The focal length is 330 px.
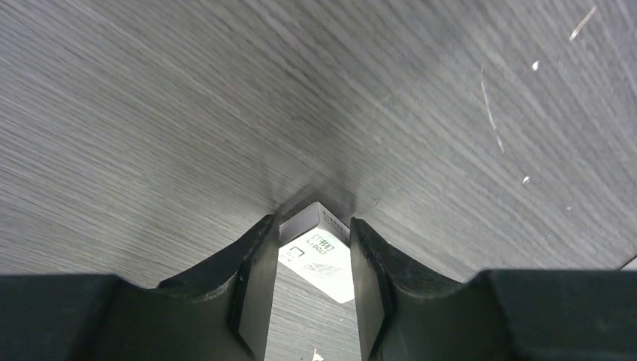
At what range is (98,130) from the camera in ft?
0.404

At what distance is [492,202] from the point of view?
0.525 feet

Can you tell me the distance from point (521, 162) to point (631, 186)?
6.6 centimetres

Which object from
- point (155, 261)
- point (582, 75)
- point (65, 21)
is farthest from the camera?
point (155, 261)

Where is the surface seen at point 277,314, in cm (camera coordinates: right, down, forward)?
(-2.6, 8.4, 20.5)

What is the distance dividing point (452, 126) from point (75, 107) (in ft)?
0.475

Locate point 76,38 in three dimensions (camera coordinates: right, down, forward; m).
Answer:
(-0.078, -0.046, 0.104)

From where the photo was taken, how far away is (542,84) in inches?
4.90

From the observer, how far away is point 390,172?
145mm

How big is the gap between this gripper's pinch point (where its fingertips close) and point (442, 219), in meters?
0.068

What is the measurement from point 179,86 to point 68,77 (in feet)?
0.122

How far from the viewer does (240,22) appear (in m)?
0.105

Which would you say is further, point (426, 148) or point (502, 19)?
point (426, 148)

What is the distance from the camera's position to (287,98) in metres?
0.121

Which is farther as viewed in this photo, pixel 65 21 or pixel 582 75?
pixel 582 75

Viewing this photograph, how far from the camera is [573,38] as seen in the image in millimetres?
115

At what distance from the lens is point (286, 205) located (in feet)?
0.499

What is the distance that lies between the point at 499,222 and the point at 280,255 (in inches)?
4.51

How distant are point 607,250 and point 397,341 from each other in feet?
0.658

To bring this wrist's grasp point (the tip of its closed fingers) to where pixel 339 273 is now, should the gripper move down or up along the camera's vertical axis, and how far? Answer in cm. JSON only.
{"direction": "down", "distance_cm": 2.7}

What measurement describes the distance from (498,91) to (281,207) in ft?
0.337

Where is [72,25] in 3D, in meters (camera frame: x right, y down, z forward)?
(-0.078, -0.049, 0.102)

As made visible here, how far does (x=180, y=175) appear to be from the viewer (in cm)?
13.8

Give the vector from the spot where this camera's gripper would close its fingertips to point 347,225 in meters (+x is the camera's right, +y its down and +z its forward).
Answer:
(0.018, 0.003, 0.012)

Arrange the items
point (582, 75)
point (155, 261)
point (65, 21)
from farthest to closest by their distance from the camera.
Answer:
point (155, 261) → point (582, 75) → point (65, 21)

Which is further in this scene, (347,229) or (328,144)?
(347,229)

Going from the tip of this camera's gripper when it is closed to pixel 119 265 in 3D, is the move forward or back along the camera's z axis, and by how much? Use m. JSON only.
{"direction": "forward", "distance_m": 0.019}
